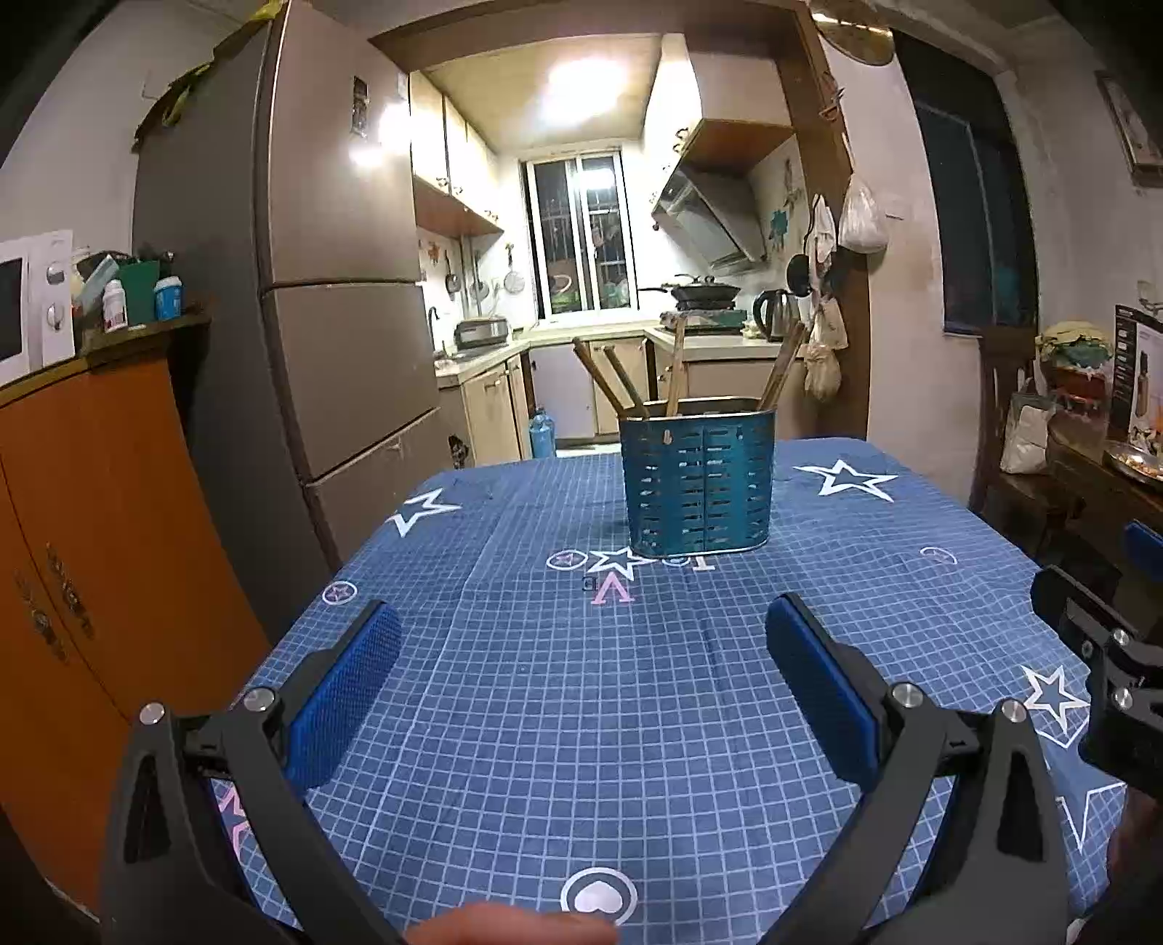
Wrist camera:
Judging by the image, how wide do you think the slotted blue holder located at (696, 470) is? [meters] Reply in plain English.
That'd be about 0.143m.
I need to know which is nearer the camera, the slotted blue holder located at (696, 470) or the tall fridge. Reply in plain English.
That would be the slotted blue holder.
